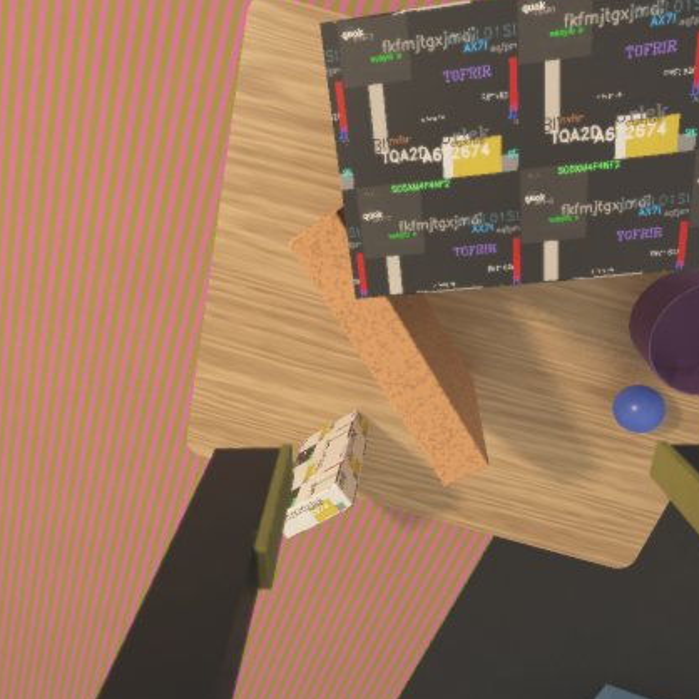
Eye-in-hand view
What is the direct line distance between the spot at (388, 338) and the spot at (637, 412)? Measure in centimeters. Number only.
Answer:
21
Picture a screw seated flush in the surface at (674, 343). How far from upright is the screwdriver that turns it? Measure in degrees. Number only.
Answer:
0
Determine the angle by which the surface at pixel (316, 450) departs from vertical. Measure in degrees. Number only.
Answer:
0
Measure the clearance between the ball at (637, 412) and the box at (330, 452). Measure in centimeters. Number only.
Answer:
18
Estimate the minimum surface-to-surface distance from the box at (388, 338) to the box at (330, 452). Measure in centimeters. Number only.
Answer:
6
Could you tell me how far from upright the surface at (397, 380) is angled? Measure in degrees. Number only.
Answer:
90
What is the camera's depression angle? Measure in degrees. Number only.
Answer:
68
